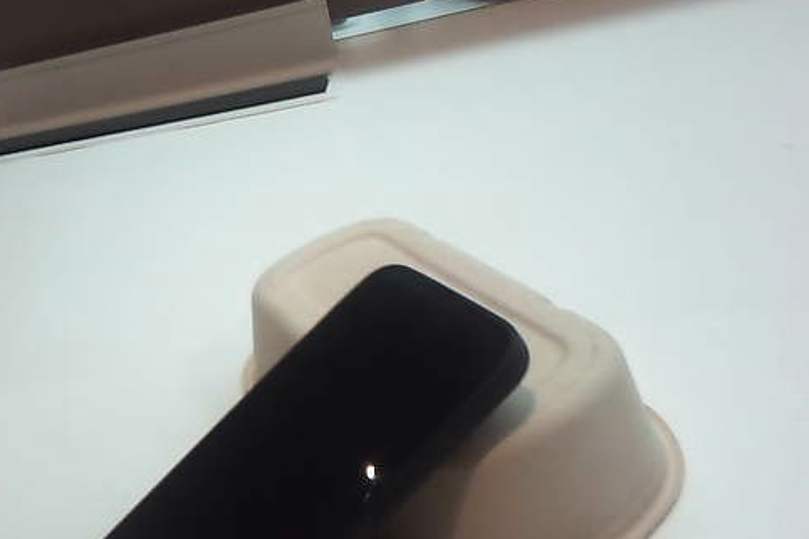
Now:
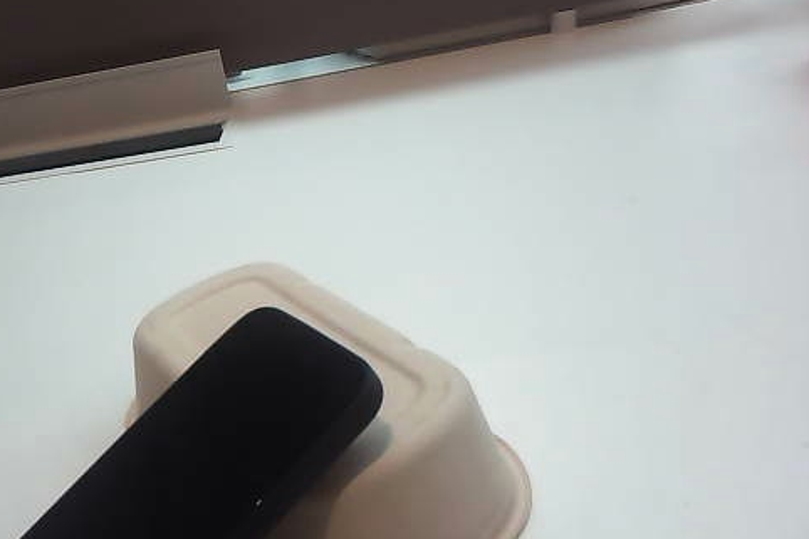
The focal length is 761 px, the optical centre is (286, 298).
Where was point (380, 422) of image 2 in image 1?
[522, 389]
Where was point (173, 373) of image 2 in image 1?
[295, 333]
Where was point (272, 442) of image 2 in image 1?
[408, 407]
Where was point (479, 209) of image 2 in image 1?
[611, 157]
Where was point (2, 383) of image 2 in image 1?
[121, 338]
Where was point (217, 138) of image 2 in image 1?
[323, 89]
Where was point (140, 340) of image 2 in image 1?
[258, 298]
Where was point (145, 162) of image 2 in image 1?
[250, 115]
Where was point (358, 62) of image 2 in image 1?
[470, 4]
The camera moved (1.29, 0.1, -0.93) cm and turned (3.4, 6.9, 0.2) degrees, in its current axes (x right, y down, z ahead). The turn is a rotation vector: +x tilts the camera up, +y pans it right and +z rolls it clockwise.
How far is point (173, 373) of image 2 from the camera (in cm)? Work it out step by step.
Match in image 1: (295, 333)
Lens distortion: small
Corrected for the turn = (295, 333) rotated by (-3.4, -6.9, -0.2) degrees = (203, 379)
Disparity in x = 203 - 173 = 30 px
Pixels from centre = 203 - 286 = -83 px
Depth = (focal length * move right - pixels from centre * move ahead) / disparity = (761 * 1.29 - (-83) * (-0.93)) / 30 = (981.69 - 77.19) / 30 = 904.5 / 30 = 30.1 cm
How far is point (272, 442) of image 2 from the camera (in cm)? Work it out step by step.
Match in image 1: (408, 407)
Lens distortion: small
Corrected for the turn = (408, 407) rotated by (-3.4, -6.9, -0.2) degrees = (317, 452)
Disparity in x = 317 - 272 = 45 px
Pixels from centre = 317 - 286 = 31 px
Depth = (focal length * move right - pixels from centre * move ahead) / disparity = (761 * 1.29 - 31 * (-0.93)) / 45 = (981.69 - (-28.83)) / 45 = 1010.52 / 45 = 22.5 cm
